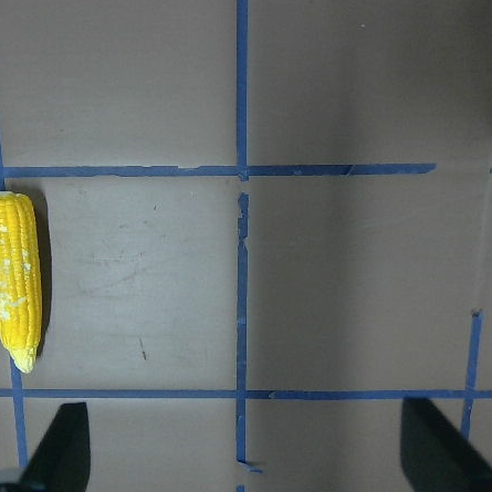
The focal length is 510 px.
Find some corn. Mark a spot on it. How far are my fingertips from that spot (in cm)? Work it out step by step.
Where the fingertips would meet: pixel (240, 412), depth ≈ 16.0 cm
Corn: pixel (7, 221), depth ≈ 45.7 cm
Forward = object depth - fingertip depth = 45.7 - 16.0 = 29.7 cm
Right of the fingertips ≈ -18.5 cm
Down from the fingertips ≈ -6.4 cm
Total distance = √(forward² + right² + down²) = √(29.7² + (-18.5)² + (-6.4)²) = 35.6 cm
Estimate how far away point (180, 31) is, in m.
0.465
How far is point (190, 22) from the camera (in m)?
0.463
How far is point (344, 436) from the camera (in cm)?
54.9
